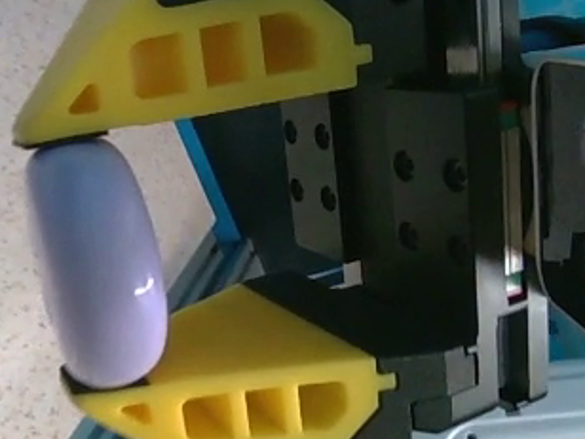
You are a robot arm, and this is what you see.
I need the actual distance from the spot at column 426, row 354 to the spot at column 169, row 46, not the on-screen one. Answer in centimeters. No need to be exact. About 8 cm
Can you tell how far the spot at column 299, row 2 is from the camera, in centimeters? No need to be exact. About 13 cm
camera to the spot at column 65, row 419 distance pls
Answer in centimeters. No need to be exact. About 39 cm
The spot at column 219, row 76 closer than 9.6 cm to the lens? No
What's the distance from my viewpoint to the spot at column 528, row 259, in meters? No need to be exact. About 0.16 m
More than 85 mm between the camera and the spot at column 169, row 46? Yes
